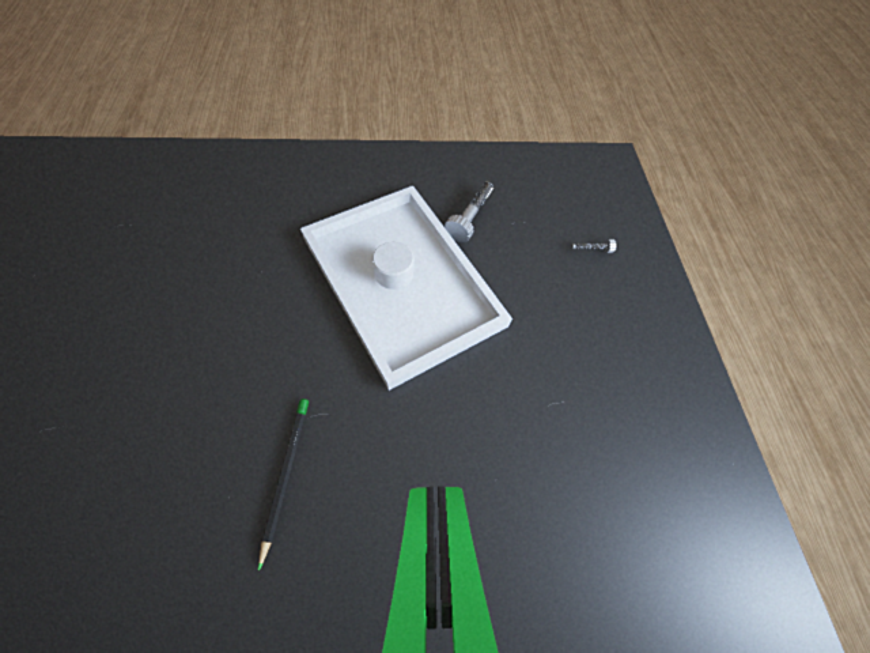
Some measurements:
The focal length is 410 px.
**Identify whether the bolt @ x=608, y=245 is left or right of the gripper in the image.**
right

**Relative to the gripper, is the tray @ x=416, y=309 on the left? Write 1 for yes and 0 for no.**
1

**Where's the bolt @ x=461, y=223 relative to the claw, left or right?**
right

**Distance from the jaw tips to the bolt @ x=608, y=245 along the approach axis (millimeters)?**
336

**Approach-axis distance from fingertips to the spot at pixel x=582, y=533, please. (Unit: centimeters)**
14.9

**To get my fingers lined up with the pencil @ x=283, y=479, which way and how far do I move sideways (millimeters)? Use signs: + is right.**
-112

